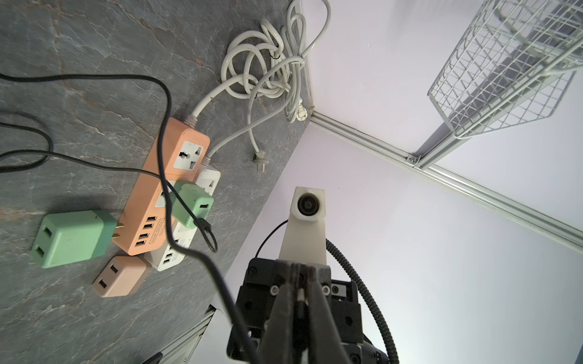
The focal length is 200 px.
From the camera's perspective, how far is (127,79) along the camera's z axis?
0.617 feet

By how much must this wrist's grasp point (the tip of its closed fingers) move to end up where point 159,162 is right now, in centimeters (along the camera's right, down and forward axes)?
(-14.4, -6.8, 12.4)

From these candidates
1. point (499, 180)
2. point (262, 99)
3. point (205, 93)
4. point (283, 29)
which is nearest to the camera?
point (205, 93)

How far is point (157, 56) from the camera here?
20.4 cm

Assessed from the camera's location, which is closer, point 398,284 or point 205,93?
point 205,93

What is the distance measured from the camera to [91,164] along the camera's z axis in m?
0.191

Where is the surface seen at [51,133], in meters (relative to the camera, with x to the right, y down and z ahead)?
(-0.191, -0.034, 0.161)

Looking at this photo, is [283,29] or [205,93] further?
[283,29]

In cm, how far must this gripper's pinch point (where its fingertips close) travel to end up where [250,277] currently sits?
7.6

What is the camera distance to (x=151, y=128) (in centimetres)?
23.0

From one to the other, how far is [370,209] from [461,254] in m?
0.294

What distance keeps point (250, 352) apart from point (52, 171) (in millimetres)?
226

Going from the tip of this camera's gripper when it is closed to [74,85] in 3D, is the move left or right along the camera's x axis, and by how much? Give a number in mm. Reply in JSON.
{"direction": "left", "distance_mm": 173}

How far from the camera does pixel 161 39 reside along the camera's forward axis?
0.201 m

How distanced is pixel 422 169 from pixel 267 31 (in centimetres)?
59.7

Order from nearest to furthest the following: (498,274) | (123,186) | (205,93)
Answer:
(123,186), (205,93), (498,274)

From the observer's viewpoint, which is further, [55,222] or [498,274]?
[498,274]

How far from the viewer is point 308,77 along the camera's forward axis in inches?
22.86

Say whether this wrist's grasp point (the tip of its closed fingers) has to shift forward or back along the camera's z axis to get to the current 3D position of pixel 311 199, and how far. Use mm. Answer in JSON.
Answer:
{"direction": "forward", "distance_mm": 90}

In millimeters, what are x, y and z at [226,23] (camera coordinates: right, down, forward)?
(-85, -184, 257)

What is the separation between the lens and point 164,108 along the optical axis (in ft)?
0.767

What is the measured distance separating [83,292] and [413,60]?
24.09 inches

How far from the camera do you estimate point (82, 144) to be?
0.181 meters

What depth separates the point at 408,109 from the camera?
51.8cm

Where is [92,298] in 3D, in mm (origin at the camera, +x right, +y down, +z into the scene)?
(-254, 141, 258)

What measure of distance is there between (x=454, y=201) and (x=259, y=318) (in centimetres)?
74.9

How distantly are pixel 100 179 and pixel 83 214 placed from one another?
0.113 ft
